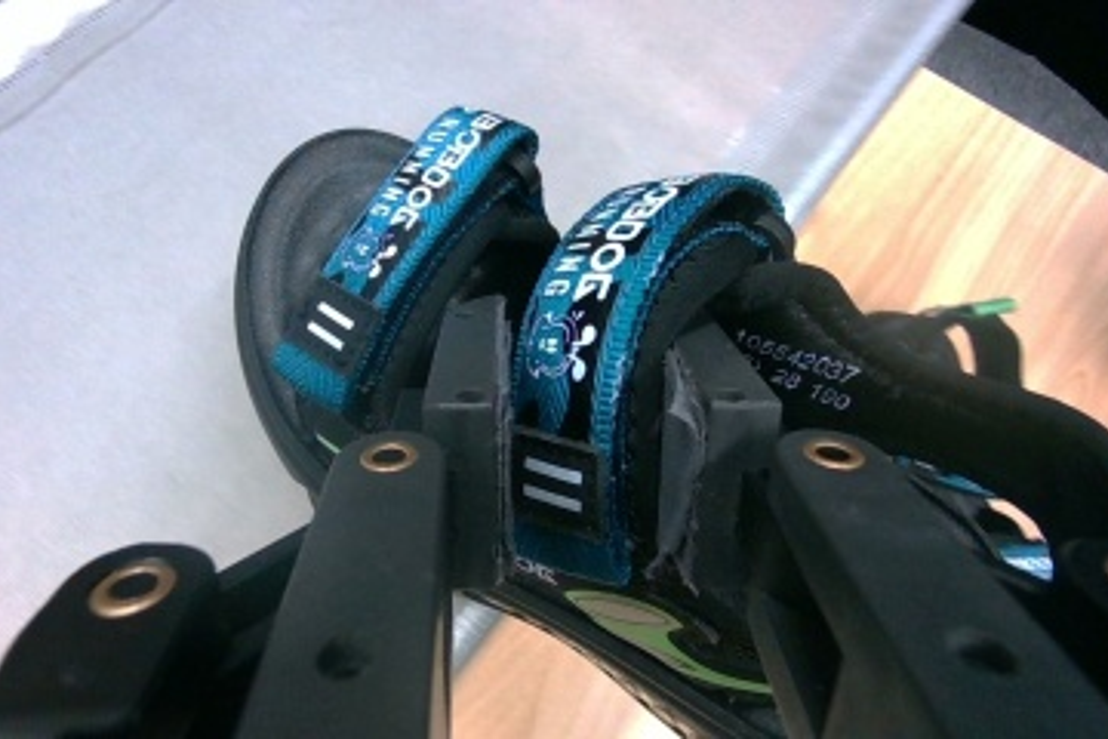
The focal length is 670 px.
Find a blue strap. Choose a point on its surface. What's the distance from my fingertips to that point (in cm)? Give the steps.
Where the fingertips would meet: pixel (556, 341), depth ~ 10.8 cm
Blue strap: pixel (466, 167), depth ~ 12.7 cm
Ahead = object depth - fingertip depth = 12.7 - 10.8 = 1.9 cm
Right of the fingertips ~ -1.6 cm
Down from the fingertips ~ -3.4 cm
Total distance = sqrt(ahead**2 + right**2 + down**2) = sqrt(1.9**2 + (-1.6)**2 + (-3.4)**2) = 4.2 cm
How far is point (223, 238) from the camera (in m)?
0.218
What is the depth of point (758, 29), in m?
0.242
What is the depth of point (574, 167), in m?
0.224
